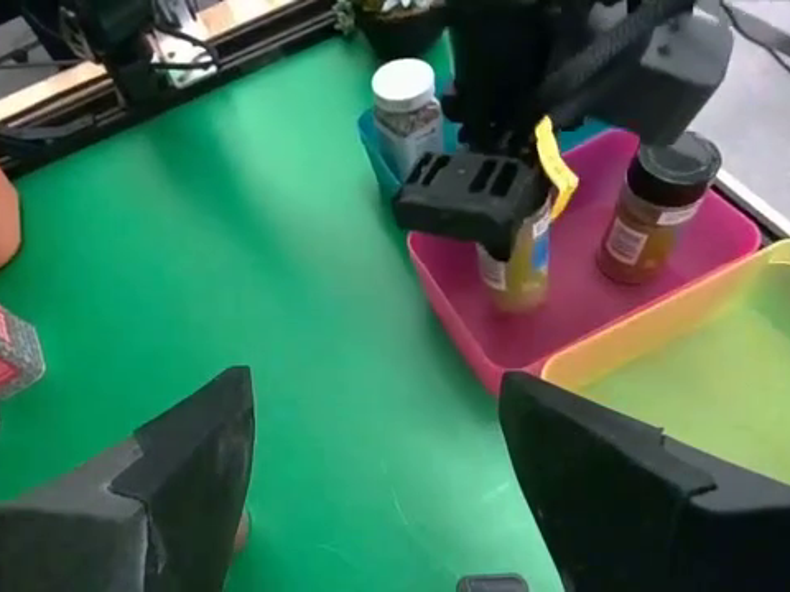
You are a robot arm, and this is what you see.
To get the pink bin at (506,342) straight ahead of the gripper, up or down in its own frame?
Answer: down
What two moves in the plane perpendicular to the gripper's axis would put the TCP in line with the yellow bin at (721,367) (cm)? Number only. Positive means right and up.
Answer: (+24.2, -10.6)
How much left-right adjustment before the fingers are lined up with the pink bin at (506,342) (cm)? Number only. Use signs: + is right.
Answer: +11.4
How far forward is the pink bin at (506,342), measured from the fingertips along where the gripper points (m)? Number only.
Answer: 0.253
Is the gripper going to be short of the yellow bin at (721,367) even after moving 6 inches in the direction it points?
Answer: yes
